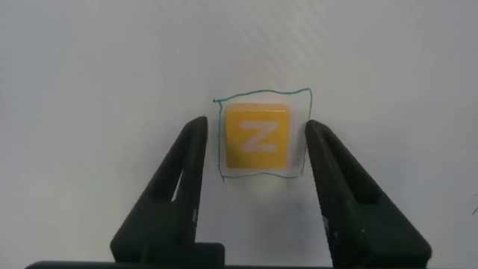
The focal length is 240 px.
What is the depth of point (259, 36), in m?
0.12
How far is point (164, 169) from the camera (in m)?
0.10
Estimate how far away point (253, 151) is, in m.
0.12
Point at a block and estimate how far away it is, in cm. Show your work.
Position in the image: (256, 120)
Opposite edges: (257, 104), (257, 168)
Size in the image = 168 - 104 = 64 px
Real size ≈ 3.4 cm
Distance = focal length × real size / size in the image = 240 × 3.4 / 64 = 12.8 cm
